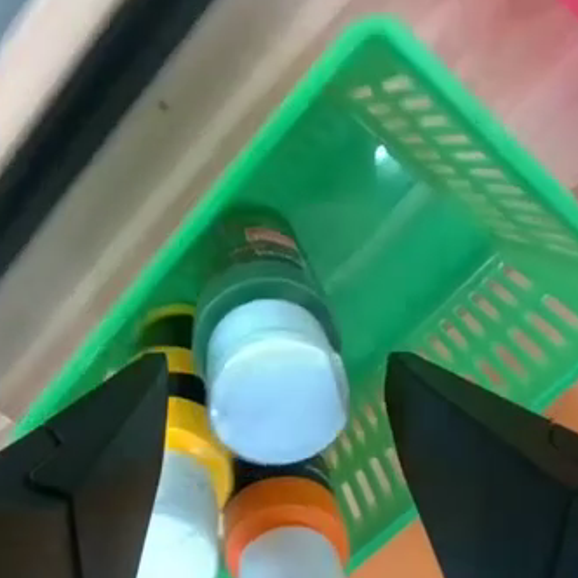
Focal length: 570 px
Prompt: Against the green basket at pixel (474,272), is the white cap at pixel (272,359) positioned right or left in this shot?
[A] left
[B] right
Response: [A] left

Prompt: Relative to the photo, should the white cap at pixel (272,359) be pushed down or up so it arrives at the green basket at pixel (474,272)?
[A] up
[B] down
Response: [A] up

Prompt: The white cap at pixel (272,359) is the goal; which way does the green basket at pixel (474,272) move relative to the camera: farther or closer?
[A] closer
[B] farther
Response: [A] closer

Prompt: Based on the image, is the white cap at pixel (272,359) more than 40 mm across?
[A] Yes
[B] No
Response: [B] No

